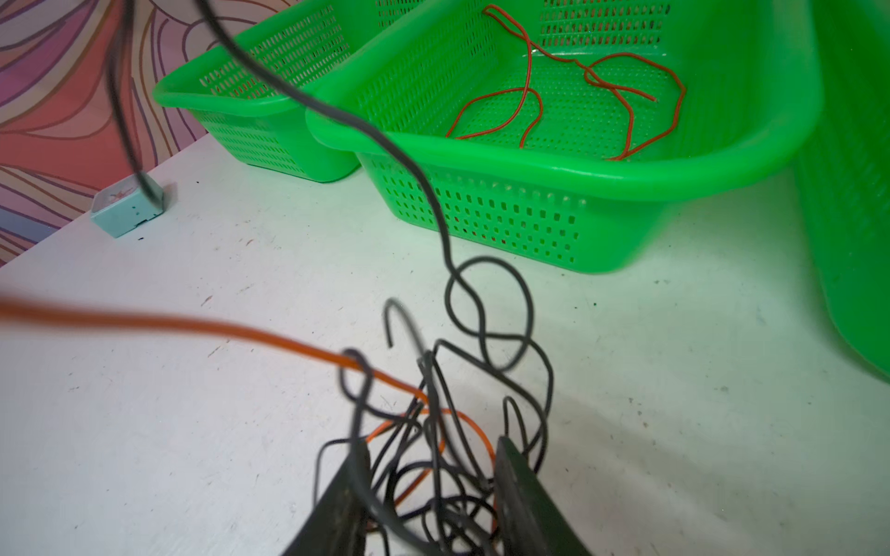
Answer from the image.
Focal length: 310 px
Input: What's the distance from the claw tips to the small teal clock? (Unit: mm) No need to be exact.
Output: Distance is 441 mm.
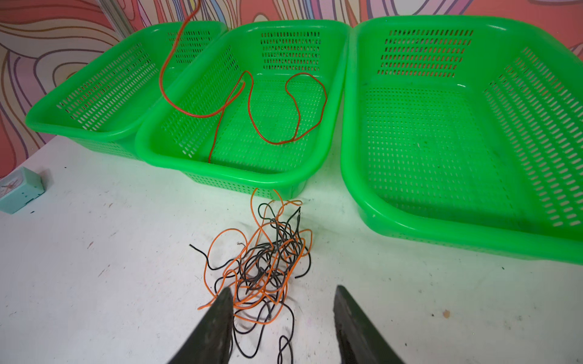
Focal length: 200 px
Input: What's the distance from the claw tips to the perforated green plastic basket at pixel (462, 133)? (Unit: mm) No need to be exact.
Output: Distance is 383 mm.
